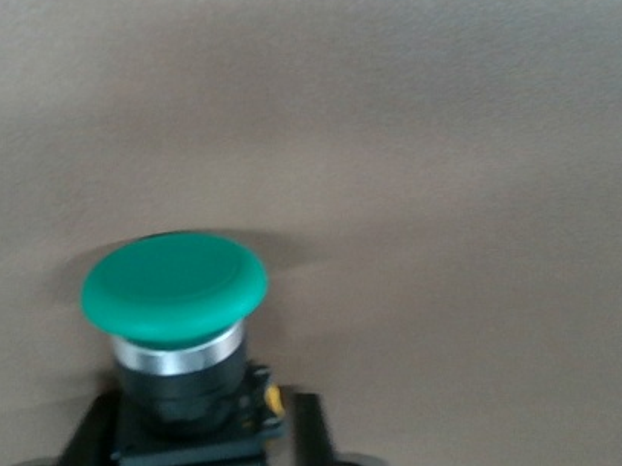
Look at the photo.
Input: Teleop here, how wide is the green-capped button so I can set the jaws? In cm, please. Just the number.
Output: 3.7
Input: camera to the green-capped button distance pls
In cm, please. Just the number.
Output: 11.8
